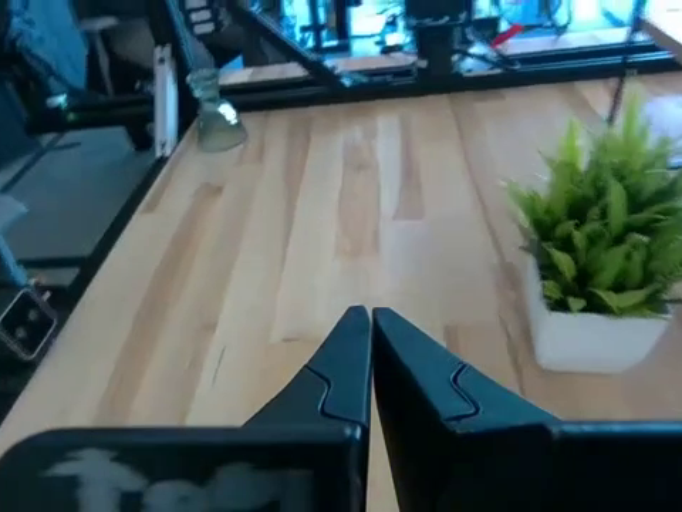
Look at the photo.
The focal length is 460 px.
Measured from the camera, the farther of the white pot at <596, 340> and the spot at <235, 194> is the spot at <235, 194>.
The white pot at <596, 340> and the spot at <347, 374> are 24.9 centimeters apart.
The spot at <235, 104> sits 68.0 centimeters from the camera.
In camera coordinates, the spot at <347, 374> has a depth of 7.2 centimeters.
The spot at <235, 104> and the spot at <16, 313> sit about 43.7 centimeters from each other.
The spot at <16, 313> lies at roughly 34.5 centimeters from the camera.
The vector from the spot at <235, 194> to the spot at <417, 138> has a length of 22.9 centimeters.
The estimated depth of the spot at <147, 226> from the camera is 49.3 centimeters.
